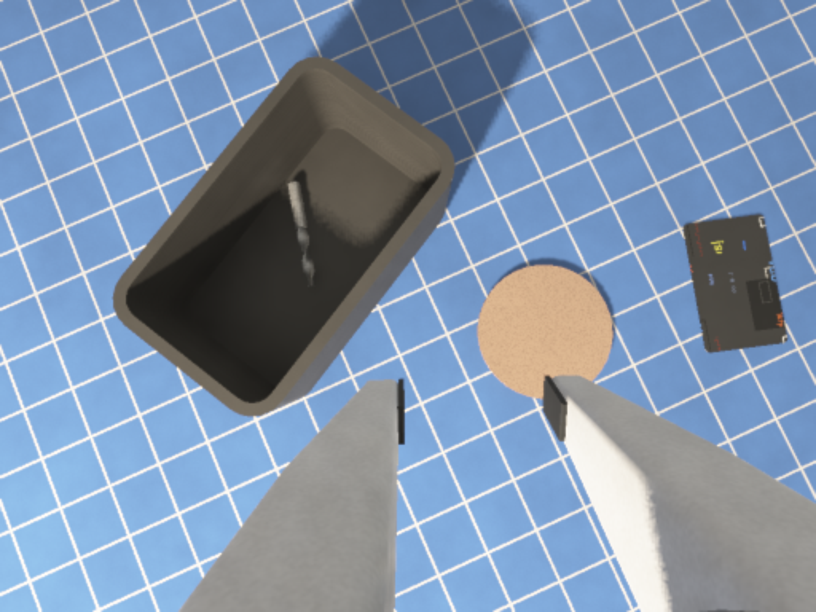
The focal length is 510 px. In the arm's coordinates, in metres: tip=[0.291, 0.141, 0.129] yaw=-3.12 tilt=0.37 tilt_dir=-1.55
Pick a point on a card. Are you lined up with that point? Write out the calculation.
Card: at (735, 284)
Going straight down, the gripper lands at: (434, 365)
Gap right in the picture ~ 0.198 m
Gap up in the picture ~ 0.049 m
Picture right, in the arm's axes = (cos(yaw), sin(yaw)) = (cos(-3.12), sin(-3.12)) = (-1.000, -0.022)
Picture up, in the arm's axes = (-sin(yaw), cos(yaw)) = (0.022, -1.000)
Move = gap right * picture right + gap up * picture up = 0.198 * (-1.000, -0.022) + 0.049 * (0.022, -1.000) = (-0.197, -0.053) m
New position = tip + move = (0.291, 0.141) + (-0.197, -0.053) = (0.094, 0.088) m
Length of the move = sqrt((-0.197)**2 + (-0.053)**2) = 0.204 m
Lined up (within 0.02 m)? 0.204 >= 0.02, so no
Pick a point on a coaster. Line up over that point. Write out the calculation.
Coaster: at (544, 329)
Going straight down, the gripper lands at: (434, 365)
Gap right in the picture ~ 0.072 m
Gap up in the picture ~ 0.022 m
Picture right, in the arm's axes = (cos(yaw), sin(yaw)) = (cos(-3.12), sin(-3.12)) = (-1.000, -0.022)
Picture up, in the arm's axes = (-sin(yaw), cos(yaw)) = (0.022, -1.000)
Move = gap right * picture right + gap up * picture up = 0.072 * (-1.000, -0.022) + 0.022 * (0.022, -1.000) = (-0.072, -0.024) m
New position = tip + move = (0.291, 0.141) + (-0.072, -0.024) = (0.219, 0.117) m
Length of the move = sqrt((-0.072)**2 + (-0.024)**2) = 0.076 m
Lined up before moving (within 0.02 m)? 0.076 >= 0.02, so no
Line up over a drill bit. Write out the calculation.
Drill bit: at (302, 230)
Going straight down, the gripper lands at: (434, 365)
Gap right in the picture ~ -0.084 m
Gap up in the picture ~ 0.090 m
Picture right, in the arm's axes = (cos(yaw), sin(yaw)) = (cos(-3.12), sin(-3.12)) = (-1.000, -0.022)
Picture up, in the arm's axes = (-sin(yaw), cos(yaw)) = (0.022, -1.000)
Move = gap right * picture right + gap up * picture up = -0.084 * (-1.000, -0.022) + 0.090 * (0.022, -1.000) = (0.086, -0.088) m
New position = tip + move = (0.291, 0.141) + (0.086, -0.088) = (0.377, 0.053) m
Length of the move = sqrt(0.086**2 + (-0.088)**2) = 0.123 m
Lined up before moving (within 0.02 m)? 0.123 >= 0.02, so no
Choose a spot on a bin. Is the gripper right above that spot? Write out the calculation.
Bin: at (249, 252)
Going straight down, the gripper lands at: (434, 365)
Gap right in the picture ~ -0.120 m
Gap up in the picture ~ 0.077 m
Picture right, in the arm's axes = (cos(yaw), sin(yaw)) = (cos(-3.12), sin(-3.12)) = (-1.000, -0.022)
Picture up, in the arm's axes = (-sin(yaw), cos(yaw)) = (0.022, -1.000)
Move = gap right * picture right + gap up * picture up = -0.120 * (-1.000, -0.022) + 0.077 * (0.022, -1.000) = (0.122, -0.074) m
New position = tip + move = (0.291, 0.141) + (0.122, -0.074) = (0.413, 0.067) m
Length of the move = sqrt(0.122**2 + (-0.074)**2) = 0.143 m
Lined up (within 0.02 m)? 0.143 >= 0.02, so no
